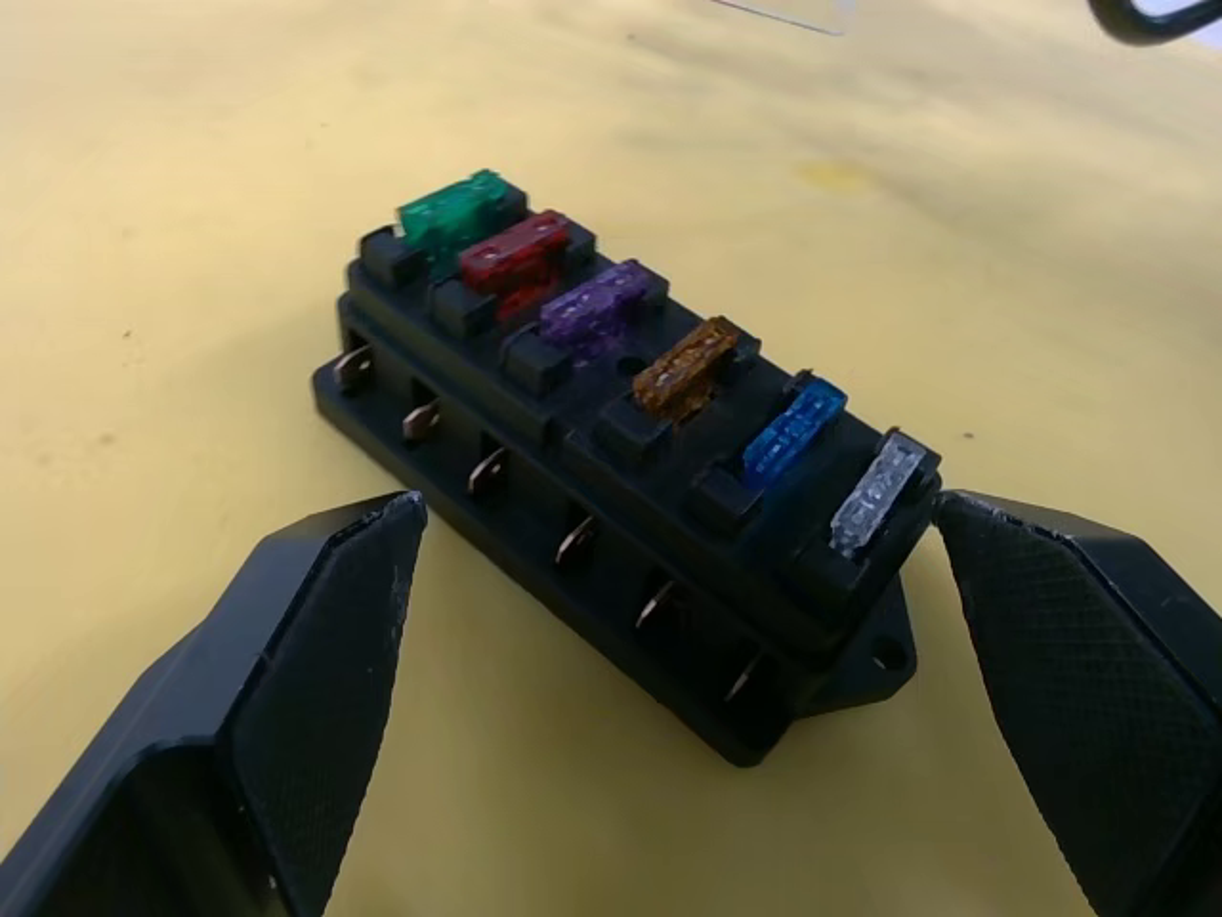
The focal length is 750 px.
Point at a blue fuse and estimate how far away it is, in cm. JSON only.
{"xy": [774, 449], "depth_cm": 10.1}
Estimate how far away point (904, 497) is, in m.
0.099
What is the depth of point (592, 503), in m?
0.103
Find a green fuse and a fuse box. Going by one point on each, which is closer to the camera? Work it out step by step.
Green fuse: at (451, 218), depth ≈ 12.2 cm
Fuse box: at (684, 495), depth ≈ 9.9 cm
Comparison: 9.9 < 12.2
Closer: fuse box
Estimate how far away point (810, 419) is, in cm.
10.4
